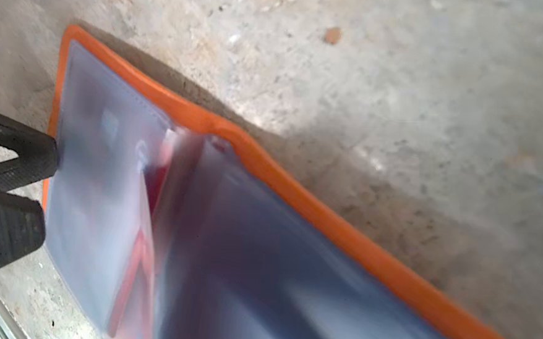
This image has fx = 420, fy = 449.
Give me the depth of the spot at [366, 157]. 10.2 centimeters
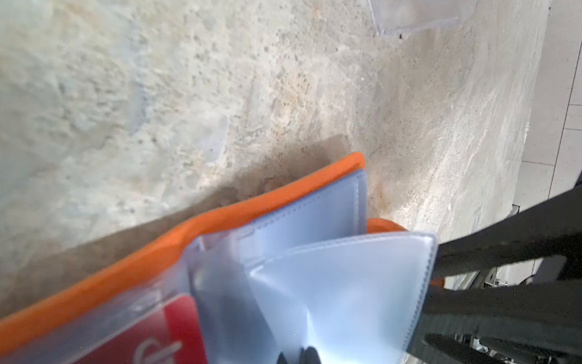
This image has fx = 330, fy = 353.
Give me the depth of the spot at [190, 246]. 7.8 centimeters
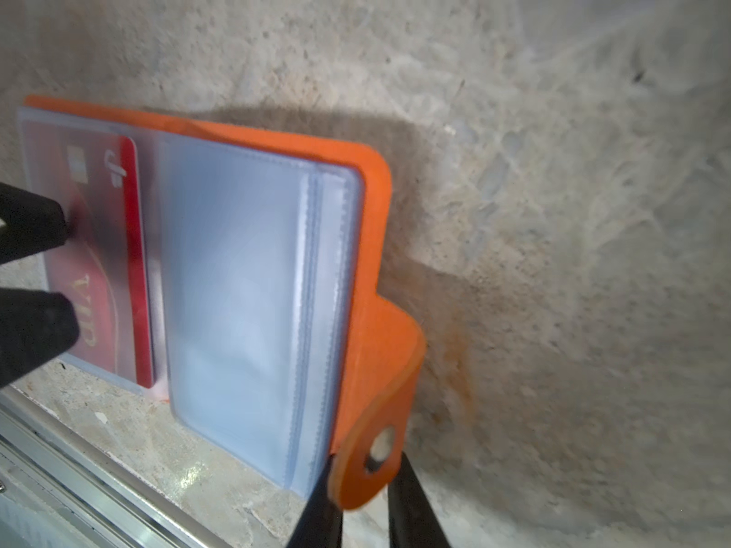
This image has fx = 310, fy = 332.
Give me the depth of the spot at [723, 364]. 6.9 centimeters
